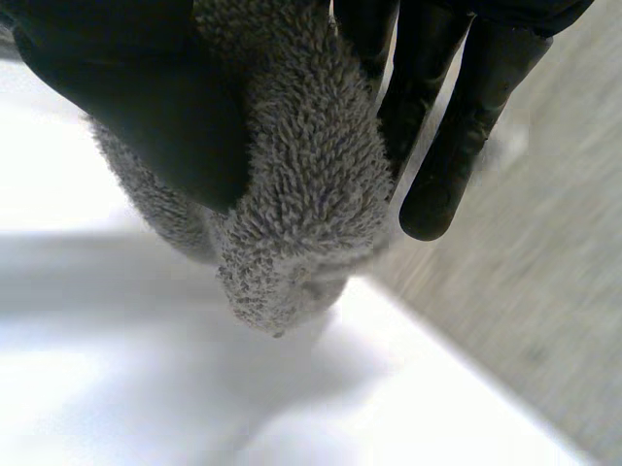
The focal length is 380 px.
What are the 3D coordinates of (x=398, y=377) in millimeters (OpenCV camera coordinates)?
(107, 173, 446)

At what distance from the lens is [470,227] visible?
59.4 centimetres

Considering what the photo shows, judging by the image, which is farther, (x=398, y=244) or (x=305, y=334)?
(x=398, y=244)

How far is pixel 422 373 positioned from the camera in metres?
0.481

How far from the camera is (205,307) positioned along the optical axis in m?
0.386

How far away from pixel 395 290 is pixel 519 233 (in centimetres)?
21.7

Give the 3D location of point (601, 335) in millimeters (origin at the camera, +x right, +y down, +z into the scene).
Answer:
(384, 138, 496)

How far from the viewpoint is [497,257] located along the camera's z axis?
57.2 cm

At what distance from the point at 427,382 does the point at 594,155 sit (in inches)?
14.60

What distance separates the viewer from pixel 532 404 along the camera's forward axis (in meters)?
0.539

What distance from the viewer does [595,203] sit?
19.76 inches

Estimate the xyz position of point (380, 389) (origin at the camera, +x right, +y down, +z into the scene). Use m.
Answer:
(0.078, 0.171, 0.407)

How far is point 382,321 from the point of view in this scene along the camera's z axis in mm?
554

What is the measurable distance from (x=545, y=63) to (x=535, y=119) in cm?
7.9

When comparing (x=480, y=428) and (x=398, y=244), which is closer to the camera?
(x=480, y=428)

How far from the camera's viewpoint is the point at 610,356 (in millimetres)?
490

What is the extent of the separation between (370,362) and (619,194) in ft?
1.266

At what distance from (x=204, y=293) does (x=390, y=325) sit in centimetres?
28.4

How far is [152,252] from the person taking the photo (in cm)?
42.8

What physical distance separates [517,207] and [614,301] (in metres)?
0.168
